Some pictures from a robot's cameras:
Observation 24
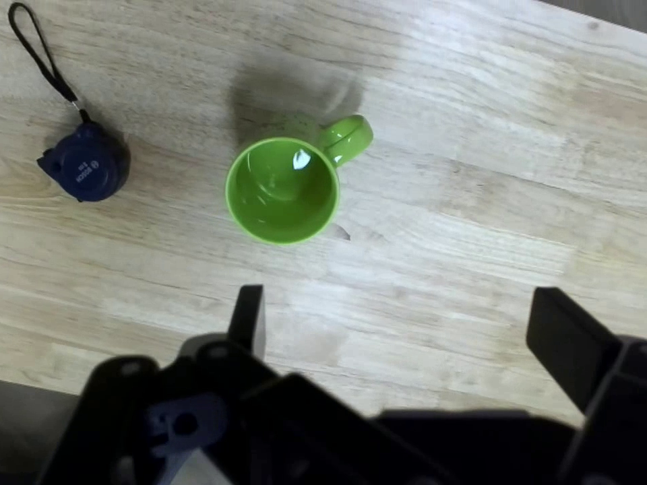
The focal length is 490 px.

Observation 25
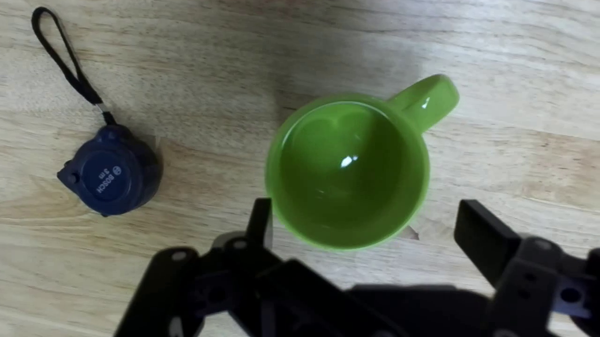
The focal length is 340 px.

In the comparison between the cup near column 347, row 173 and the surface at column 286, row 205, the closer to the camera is the surface at column 286, row 205.
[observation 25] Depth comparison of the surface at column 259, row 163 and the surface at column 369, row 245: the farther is the surface at column 259, row 163.
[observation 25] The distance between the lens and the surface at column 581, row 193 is 268 mm.
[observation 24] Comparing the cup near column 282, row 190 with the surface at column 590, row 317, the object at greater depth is the cup near column 282, row 190.
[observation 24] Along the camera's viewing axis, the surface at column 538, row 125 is 445 mm out.
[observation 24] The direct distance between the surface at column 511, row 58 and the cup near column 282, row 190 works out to 224 mm.
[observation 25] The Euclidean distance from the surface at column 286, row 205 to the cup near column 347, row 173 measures 71 mm.
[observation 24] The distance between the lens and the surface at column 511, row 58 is 420 mm.
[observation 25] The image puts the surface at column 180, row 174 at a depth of 286 mm.
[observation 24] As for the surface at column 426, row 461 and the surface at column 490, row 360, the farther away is the surface at column 490, row 360.
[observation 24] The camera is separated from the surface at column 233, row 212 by 368 mm.
